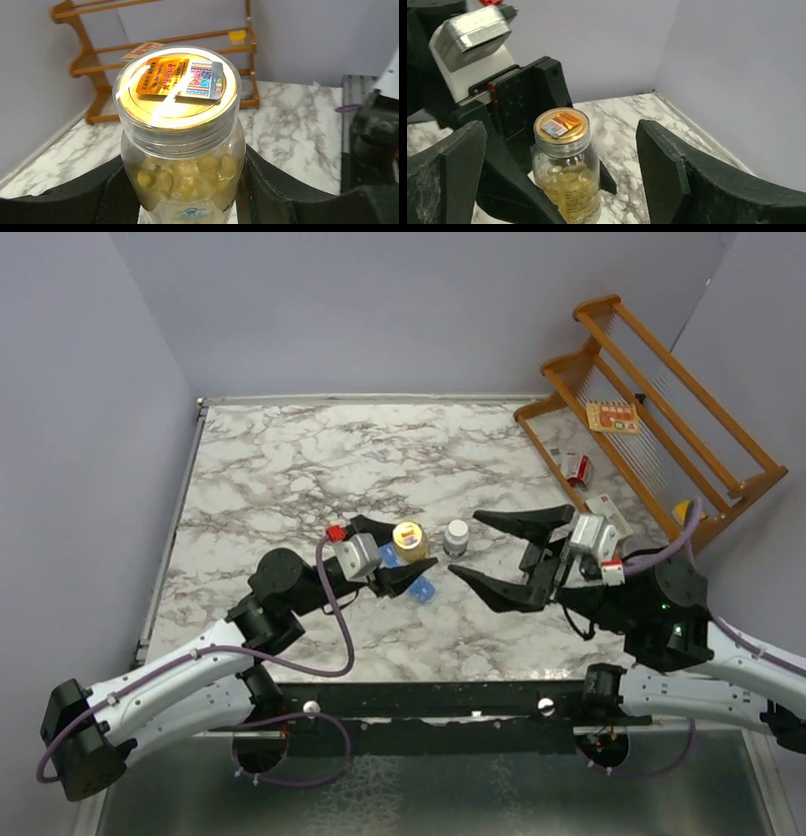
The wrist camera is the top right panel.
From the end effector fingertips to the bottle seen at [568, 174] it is four inches.
